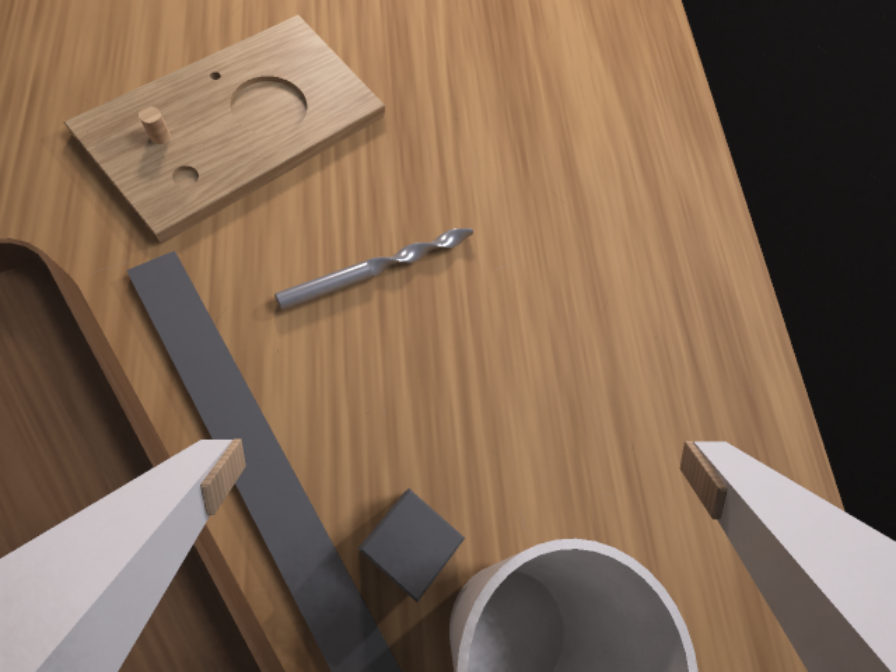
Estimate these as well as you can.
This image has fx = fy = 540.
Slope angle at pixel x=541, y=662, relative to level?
0 deg
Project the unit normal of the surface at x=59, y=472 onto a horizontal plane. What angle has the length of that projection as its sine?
0 deg
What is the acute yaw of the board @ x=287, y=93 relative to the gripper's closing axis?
42 deg
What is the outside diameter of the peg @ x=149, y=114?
1.0 cm
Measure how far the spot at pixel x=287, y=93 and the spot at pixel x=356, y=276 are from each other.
11.8 cm
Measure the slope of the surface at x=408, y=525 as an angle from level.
0 deg
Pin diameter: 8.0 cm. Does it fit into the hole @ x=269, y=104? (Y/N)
N
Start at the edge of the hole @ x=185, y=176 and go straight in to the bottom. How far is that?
0.3 cm
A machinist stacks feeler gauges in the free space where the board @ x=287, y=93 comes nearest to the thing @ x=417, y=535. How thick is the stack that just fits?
16.5 cm
